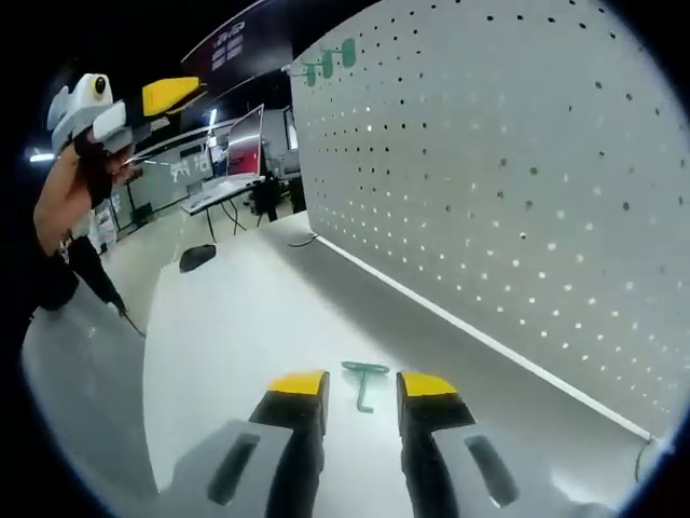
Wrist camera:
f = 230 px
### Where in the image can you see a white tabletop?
[237, 324]

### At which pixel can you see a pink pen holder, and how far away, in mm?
not in this picture

